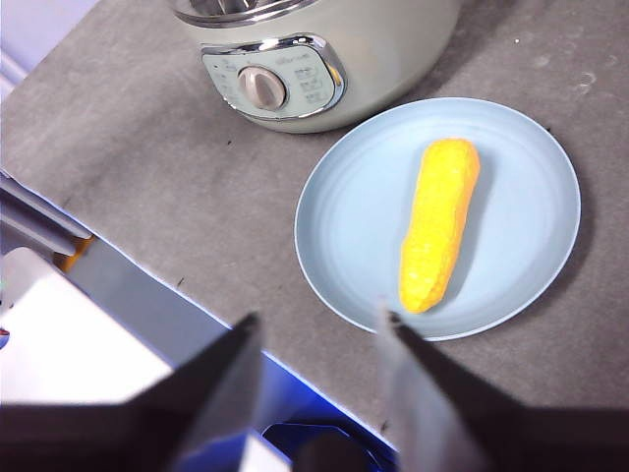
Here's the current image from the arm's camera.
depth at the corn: 307 millimeters.
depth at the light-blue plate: 368 millimeters.
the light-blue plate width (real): 198 millimeters.
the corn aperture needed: 36 millimeters.
